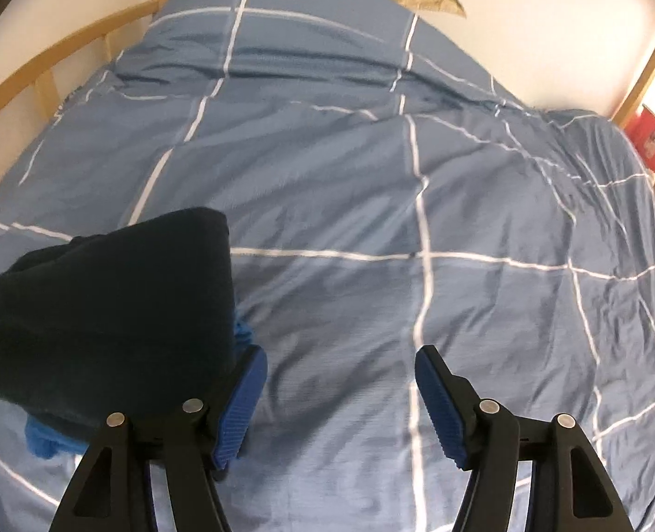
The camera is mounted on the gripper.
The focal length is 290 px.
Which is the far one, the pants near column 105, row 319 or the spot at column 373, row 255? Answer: the spot at column 373, row 255
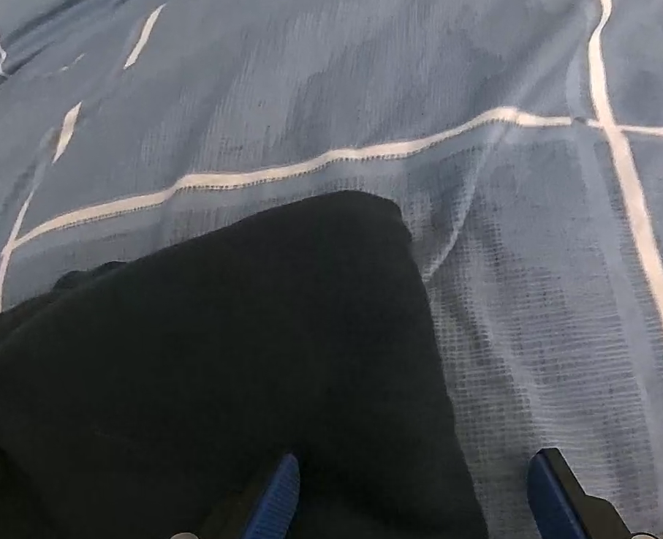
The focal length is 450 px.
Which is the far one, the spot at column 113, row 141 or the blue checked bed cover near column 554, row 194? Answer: the spot at column 113, row 141
